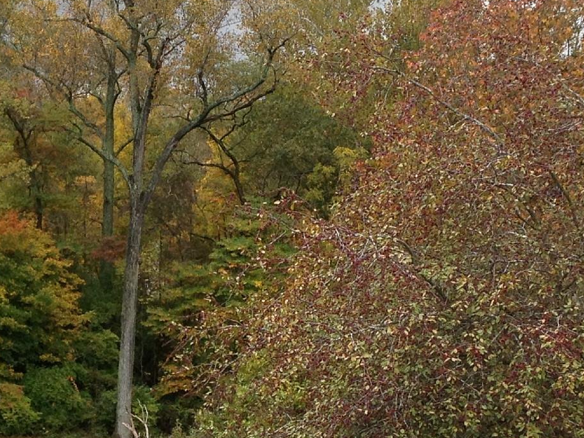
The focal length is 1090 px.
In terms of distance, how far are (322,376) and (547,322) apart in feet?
7.02

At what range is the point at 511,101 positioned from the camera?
12046mm

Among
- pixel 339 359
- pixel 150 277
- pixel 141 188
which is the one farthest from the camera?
pixel 150 277

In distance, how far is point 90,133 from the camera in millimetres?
51650

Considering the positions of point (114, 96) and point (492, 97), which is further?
point (114, 96)

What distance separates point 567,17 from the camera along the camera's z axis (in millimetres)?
14687

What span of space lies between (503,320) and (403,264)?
3.31 feet

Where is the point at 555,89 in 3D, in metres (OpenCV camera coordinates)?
(2.62, -1.28, 11.46)

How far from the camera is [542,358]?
30.1 feet

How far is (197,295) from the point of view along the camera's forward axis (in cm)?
4691

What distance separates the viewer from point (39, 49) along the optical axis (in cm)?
4296

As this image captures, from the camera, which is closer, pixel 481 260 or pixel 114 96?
pixel 481 260

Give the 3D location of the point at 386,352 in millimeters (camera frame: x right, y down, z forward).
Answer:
(813, 1167, 9573)

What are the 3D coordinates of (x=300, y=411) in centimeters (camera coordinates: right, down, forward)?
(9, 213, 1203)

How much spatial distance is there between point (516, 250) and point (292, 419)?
2878 mm

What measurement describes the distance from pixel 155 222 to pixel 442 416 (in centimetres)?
4140

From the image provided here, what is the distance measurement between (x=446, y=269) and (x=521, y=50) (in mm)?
3112

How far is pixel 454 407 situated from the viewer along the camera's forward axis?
9480 mm

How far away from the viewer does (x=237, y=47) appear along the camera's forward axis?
43.3 meters

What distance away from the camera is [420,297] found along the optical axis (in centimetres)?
989

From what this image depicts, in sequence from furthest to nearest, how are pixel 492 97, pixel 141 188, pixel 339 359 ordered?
pixel 141 188 > pixel 492 97 > pixel 339 359

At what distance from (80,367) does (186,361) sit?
3074cm

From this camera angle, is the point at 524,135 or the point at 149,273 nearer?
the point at 524,135
